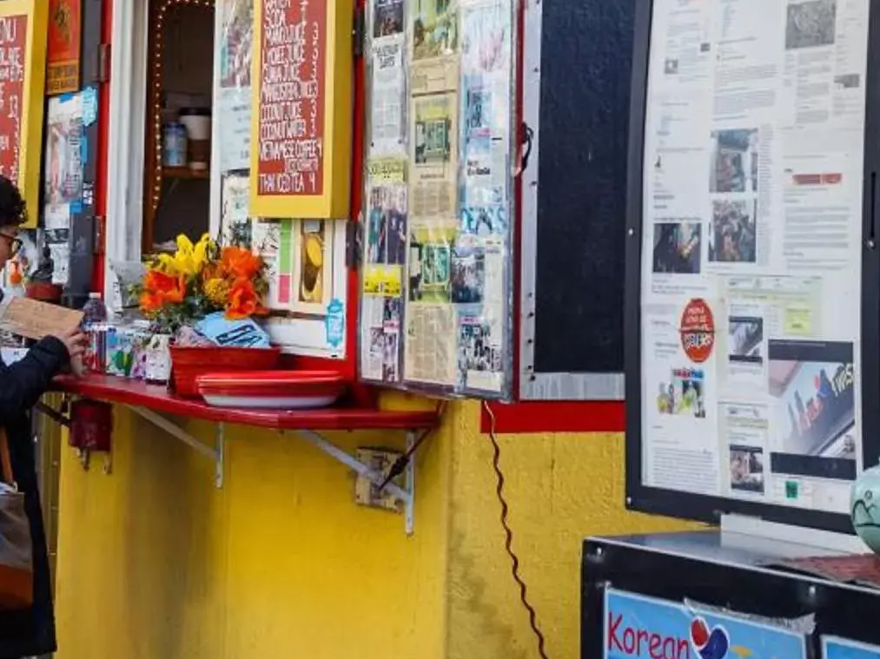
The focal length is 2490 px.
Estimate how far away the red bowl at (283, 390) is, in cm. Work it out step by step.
Opposite edges: (197, 389), (349, 389)
Actual size ~ 36.7 cm
Size in pixels = 349 - 197 = 152 px
Distance = focal length * actual size / size in pixels = 2490 * 36.7 / 152 = 601.2 cm
